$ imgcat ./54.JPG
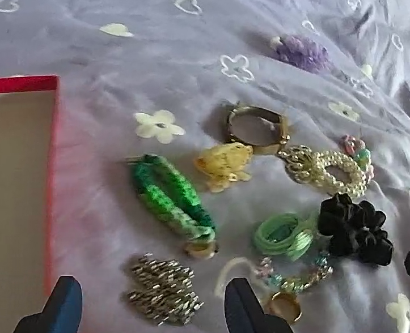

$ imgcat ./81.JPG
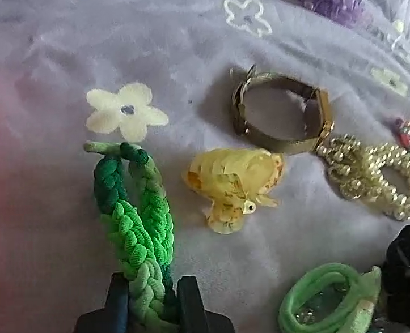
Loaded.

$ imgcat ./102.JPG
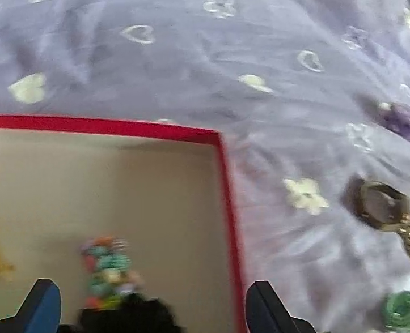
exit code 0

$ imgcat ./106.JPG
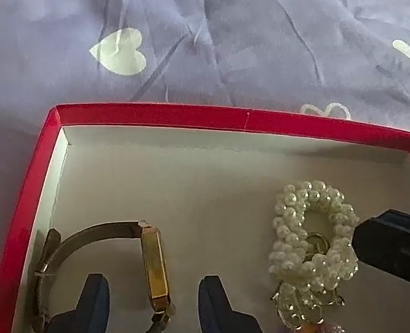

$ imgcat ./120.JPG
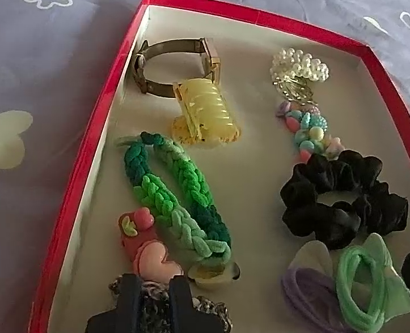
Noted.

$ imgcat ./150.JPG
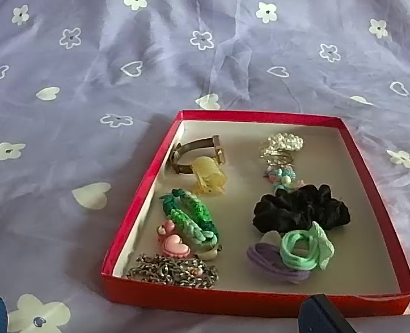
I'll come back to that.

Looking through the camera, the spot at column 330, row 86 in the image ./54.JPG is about 44.9 centimetres away.
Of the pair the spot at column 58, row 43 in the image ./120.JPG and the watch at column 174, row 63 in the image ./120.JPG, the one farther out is the watch at column 174, row 63 in the image ./120.JPG.
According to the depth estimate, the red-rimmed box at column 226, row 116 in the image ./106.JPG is 17.4 centimetres from the camera.
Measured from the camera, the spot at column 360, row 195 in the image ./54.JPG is 31.4 centimetres away.
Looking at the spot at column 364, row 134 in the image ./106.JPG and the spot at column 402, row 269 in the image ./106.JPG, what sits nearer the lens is the spot at column 402, row 269 in the image ./106.JPG.
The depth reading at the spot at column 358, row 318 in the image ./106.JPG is 13.9 centimetres.
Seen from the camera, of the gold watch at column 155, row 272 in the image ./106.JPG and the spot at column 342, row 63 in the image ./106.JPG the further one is the spot at column 342, row 63 in the image ./106.JPG.
